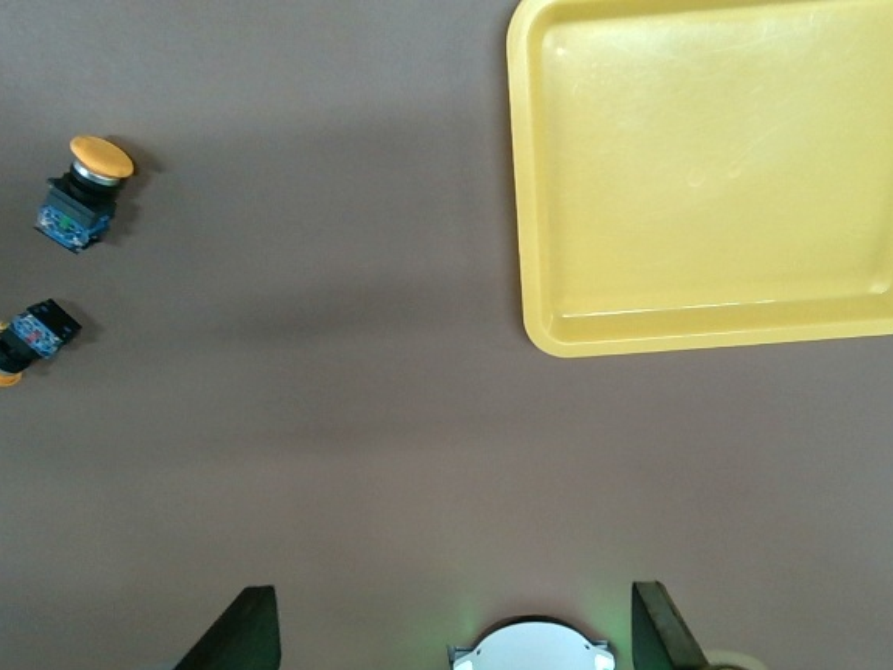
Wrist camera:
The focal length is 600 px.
Ignoring the half of the frame that the part of the yellow tray located at 749,171 is in, which half remains to look at, right or left? Left
Which way does the yellow tray located at 749,171 travel if it's shoved outward, away from the photo's middle, right or left? Right
Pushed sideways the long way to the frame's border, which border does the yellow-capped button located at 97,154 hit, right or left? Right
